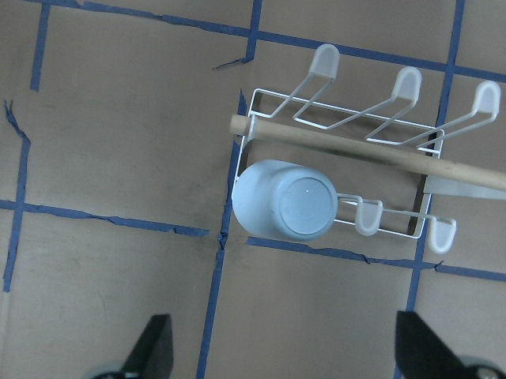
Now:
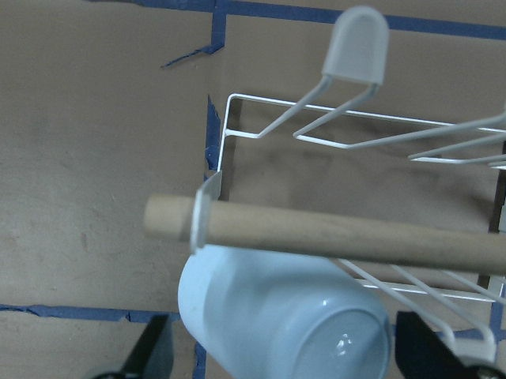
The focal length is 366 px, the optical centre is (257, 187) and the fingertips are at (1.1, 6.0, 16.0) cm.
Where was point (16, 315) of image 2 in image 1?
[99, 222]
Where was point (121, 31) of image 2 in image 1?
[189, 45]
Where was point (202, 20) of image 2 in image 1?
[241, 41]
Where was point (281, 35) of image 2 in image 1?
[289, 54]
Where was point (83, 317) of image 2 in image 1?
[144, 227]
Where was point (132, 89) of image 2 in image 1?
[193, 82]
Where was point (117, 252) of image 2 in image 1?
[172, 185]
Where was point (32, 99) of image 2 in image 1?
[128, 83]
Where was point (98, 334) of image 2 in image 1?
[153, 239]
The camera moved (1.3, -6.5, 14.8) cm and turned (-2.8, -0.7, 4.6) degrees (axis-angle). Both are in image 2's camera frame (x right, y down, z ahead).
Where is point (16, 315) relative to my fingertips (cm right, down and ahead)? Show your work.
Match in image 1: (99, 222)
Lens distortion: small
Corrected for the turn = (99, 222) rotated by (2.8, 0.7, -4.6) degrees = (107, 216)
Parallax in y = 216 − 315 = -99 px
Pixels from centre = 216 − 187 = 29 px
Depth = (focal length × move down − pixels from centre × move ahead) ÷ parallax = (366 × (-6.5) − 29 × 14.8) ÷ (-99) = (-2379 − 429.2) ÷ (-99) = -2808.2 ÷ (-99) = 28.4 cm
Right of the camera ≈ -18.9 cm
Down from the camera ≈ 10.0 cm
From the fingertips = (right, down, depth) − fingertips = (-18.9, 10.0, 28.4) − (1.1, 6.0, 16.0) = (-20.0, 4.0, 12.4) cm
Is that point where the fingertips would close? no
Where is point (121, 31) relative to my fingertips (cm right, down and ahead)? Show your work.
Match in image 1: (189, 45)
Lens distortion: small
Corrected for the turn = (189, 45) rotated by (2.8, 0.7, -4.6) degrees = (180, 30)
Parallax in x = 180 − 121 = 59 px
Pixels from centre = 180 − 257 = -77 px
Depth = (focal length × move right − pixels from centre × move ahead) ÷ parallax = (366 × 1.3 − (-77) × 14.8) ÷ 59 = (475.8 − (-1139.6)) ÷ 59 = 1615.4 ÷ 59 = 27.4 cm
Right of the camera = (x − centre x) × depth ÷ focal length = (121 − 257) × 27.4 ÷ 366 = -10.2 cm
Down from the camera = (y − centre y) × depth ÷ focal length = (31 − 187) × 27.4 ÷ 366 = -11.7 cm
From the fingertips = (right, down, depth) − fingertips = (-10.2, -11.7, 27.4) − (1.1, 6.0, 16.0) = (-11.3, -17.7, 11.4) cm
Is that point where the fingertips would close? no
